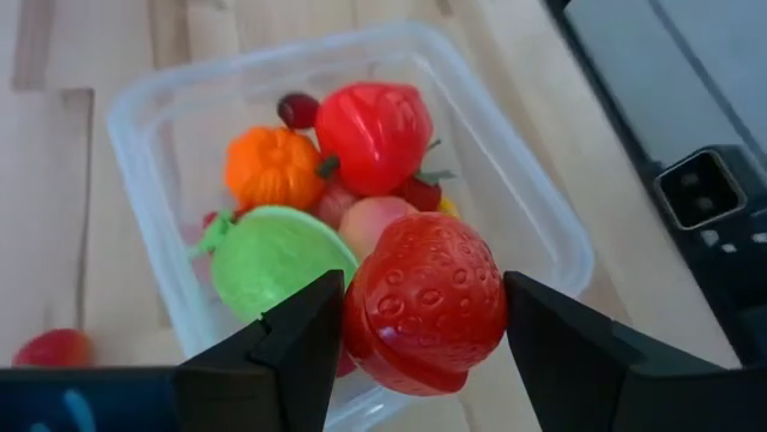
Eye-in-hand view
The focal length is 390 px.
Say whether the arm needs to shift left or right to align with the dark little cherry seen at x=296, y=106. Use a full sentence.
With the gripper as reference, the dark little cherry seen at x=296, y=106 sits to the left.

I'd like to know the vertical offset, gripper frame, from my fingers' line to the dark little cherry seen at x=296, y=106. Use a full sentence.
From the hand camera's perspective, the dark little cherry seen at x=296, y=106 is offset from the gripper centerline by 42 mm up.

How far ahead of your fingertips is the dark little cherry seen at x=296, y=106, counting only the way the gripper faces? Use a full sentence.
In the gripper's forward direction, the gap from the tips to the dark little cherry seen at x=296, y=106 measures 115 mm.

